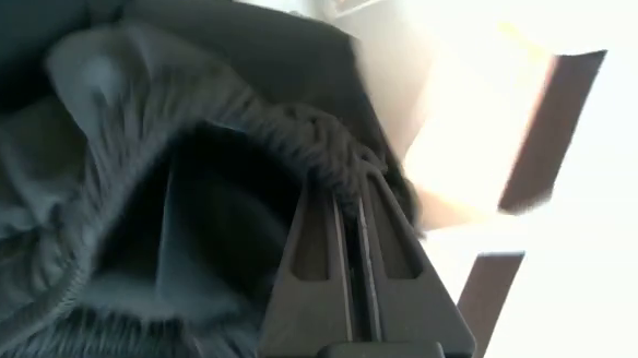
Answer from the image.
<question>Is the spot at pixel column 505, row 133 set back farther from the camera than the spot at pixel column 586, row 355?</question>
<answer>yes</answer>
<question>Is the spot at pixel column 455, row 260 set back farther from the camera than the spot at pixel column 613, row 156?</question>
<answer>yes</answer>
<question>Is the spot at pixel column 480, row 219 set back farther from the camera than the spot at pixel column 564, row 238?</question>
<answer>yes</answer>
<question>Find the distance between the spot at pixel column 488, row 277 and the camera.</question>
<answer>54 cm</answer>
